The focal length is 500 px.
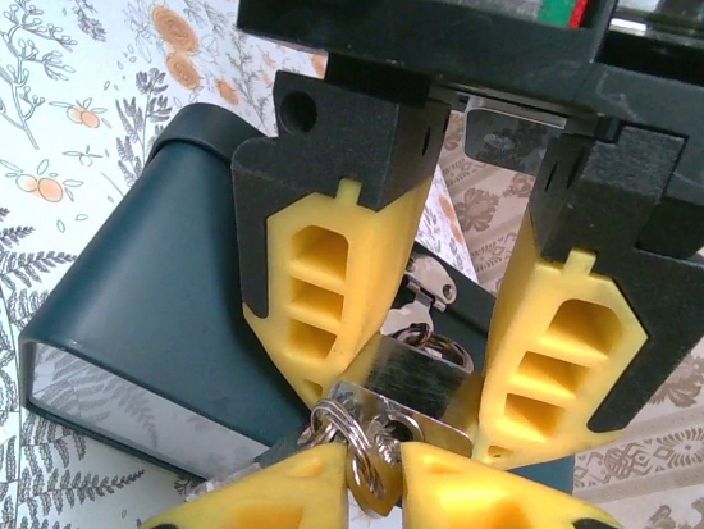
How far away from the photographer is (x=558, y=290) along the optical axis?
7.3 centimetres

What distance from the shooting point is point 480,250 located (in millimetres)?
680

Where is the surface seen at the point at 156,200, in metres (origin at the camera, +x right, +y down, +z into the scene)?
(-0.046, -0.015, 0.119)

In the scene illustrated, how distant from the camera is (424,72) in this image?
0.064 metres

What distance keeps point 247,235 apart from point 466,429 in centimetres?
5.7

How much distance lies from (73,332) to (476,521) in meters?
0.083

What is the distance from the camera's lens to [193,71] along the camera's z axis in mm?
376

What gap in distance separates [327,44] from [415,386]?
0.069 metres

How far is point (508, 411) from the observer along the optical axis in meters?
0.095

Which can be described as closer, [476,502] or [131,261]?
[476,502]

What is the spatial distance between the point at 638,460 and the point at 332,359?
1.768 feet

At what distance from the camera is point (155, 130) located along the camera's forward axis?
318 mm

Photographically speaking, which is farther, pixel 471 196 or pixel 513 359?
pixel 471 196

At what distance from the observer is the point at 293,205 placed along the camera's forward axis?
0.267 feet

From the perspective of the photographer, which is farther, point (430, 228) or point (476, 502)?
point (430, 228)

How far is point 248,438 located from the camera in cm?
11.4

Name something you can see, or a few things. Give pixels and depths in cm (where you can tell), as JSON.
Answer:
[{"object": "key ring", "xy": [366, 447]}, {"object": "bench", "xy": [31, 97], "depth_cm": 25.9}]

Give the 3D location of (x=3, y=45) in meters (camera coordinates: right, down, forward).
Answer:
(-0.178, -0.112, 0.261)
